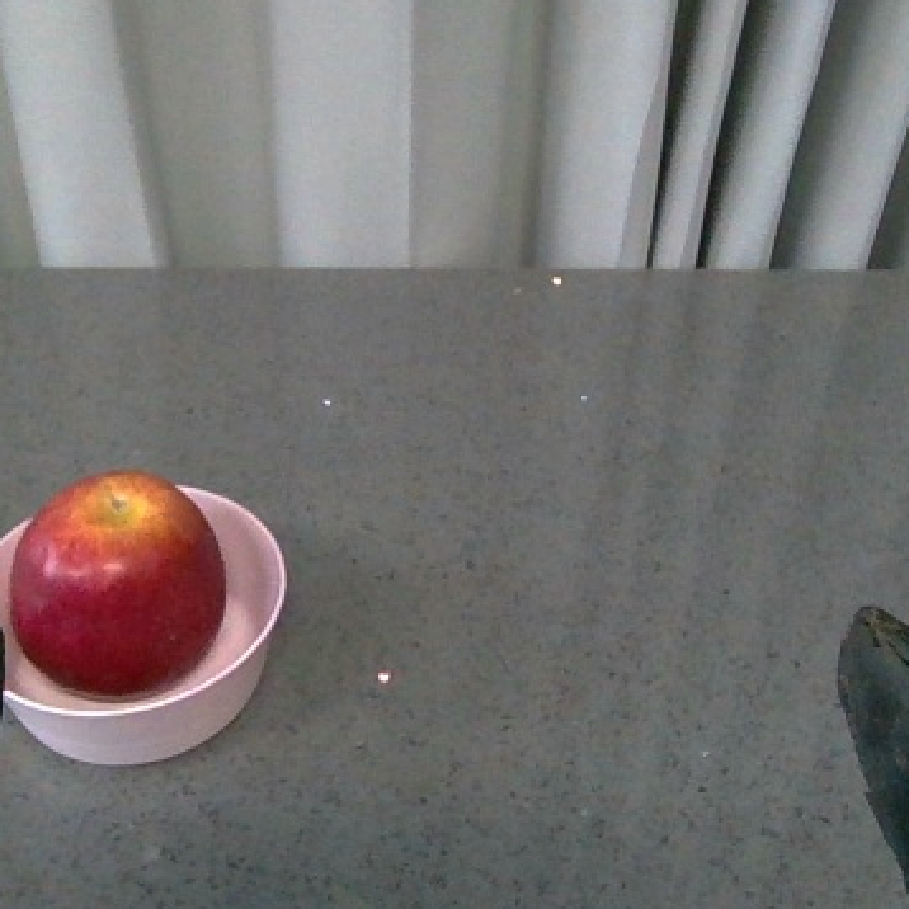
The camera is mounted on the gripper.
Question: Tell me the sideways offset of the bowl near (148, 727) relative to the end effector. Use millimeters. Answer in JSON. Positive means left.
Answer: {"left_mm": 74}

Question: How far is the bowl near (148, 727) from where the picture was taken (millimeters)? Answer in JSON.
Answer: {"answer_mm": 349}

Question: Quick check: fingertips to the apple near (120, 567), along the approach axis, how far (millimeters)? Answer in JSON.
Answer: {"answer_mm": 195}

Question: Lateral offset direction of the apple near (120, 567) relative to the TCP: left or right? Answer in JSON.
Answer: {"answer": "left"}

